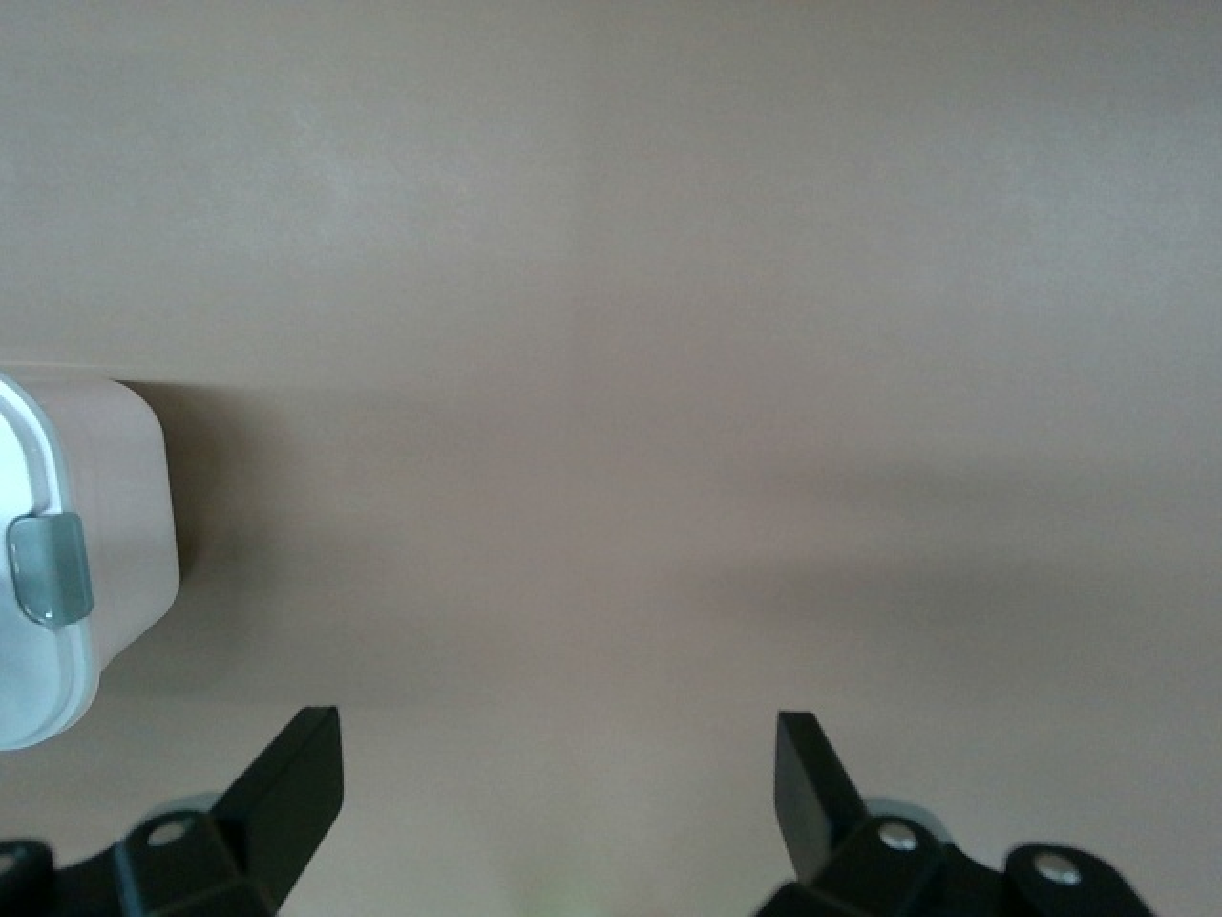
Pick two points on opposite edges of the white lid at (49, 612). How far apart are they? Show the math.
Real size: about 19.3 cm
Edge pixels: (49, 423), (49, 736)
Size in the image = 736 - 423 = 313 px
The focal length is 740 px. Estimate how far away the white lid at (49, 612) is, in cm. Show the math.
Distance from the camera = focal length * real size / size in the image = 740 * 19.3 / 313 = 45.6 cm
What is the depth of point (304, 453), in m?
0.56
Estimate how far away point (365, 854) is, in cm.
63.5
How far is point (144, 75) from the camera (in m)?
0.50
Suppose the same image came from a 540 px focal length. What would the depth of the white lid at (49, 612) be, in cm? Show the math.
Distance from the camera = focal length * real size / size in the image = 540 * 19.3 / 313 = 33.3 cm
